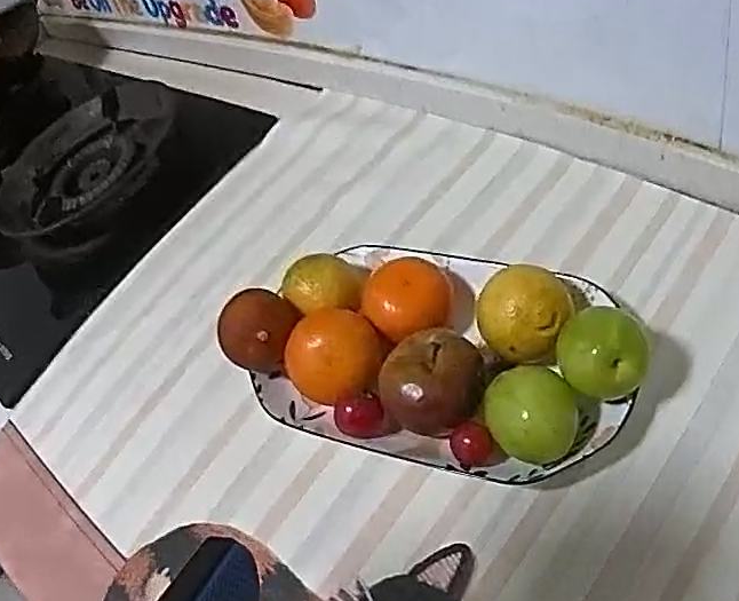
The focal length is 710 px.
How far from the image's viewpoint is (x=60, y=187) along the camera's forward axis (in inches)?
30.02

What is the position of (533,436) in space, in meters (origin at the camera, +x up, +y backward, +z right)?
(-0.076, -0.381, 0.090)

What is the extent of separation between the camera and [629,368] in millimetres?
376

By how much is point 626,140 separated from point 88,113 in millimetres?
627

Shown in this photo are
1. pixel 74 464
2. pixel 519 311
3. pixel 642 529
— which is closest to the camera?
pixel 642 529

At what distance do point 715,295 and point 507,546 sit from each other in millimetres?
229

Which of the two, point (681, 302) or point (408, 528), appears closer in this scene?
point (408, 528)

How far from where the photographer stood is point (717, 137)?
471mm

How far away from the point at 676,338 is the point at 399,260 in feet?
0.644

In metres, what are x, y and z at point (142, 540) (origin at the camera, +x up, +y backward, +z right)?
(-0.168, -0.477, -0.172)

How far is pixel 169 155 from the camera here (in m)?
0.761

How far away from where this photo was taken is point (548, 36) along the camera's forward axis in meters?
0.513

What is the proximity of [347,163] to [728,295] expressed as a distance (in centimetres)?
36.4

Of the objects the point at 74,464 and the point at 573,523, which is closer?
the point at 573,523

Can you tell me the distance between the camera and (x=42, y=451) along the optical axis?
56.1cm

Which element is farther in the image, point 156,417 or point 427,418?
point 156,417

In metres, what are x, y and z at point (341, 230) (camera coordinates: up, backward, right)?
(0.059, -0.603, -0.025)

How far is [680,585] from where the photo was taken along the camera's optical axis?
34.6 centimetres

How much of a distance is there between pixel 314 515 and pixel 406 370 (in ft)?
0.391

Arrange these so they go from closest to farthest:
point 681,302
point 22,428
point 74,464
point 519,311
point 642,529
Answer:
point 642,529 → point 519,311 → point 681,302 → point 74,464 → point 22,428

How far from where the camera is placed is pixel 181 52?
2.973 feet

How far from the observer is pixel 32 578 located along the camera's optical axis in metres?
0.485

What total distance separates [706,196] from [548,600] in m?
0.331
